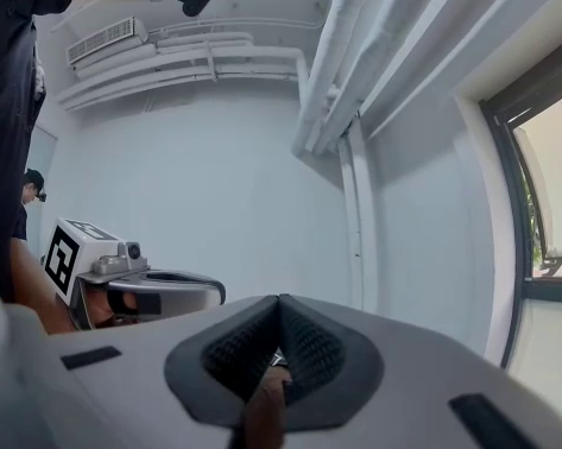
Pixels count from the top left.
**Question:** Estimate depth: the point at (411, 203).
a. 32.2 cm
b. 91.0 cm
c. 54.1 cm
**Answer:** b.

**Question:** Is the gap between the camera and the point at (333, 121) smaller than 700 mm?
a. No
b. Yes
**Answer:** a.

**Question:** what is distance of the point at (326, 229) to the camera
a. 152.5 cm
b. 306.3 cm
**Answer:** a.

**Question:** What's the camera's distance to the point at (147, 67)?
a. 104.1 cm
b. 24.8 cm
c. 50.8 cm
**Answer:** a.

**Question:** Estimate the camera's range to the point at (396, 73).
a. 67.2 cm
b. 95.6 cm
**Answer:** a.

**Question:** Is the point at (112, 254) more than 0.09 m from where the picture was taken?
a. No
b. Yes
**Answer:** b.

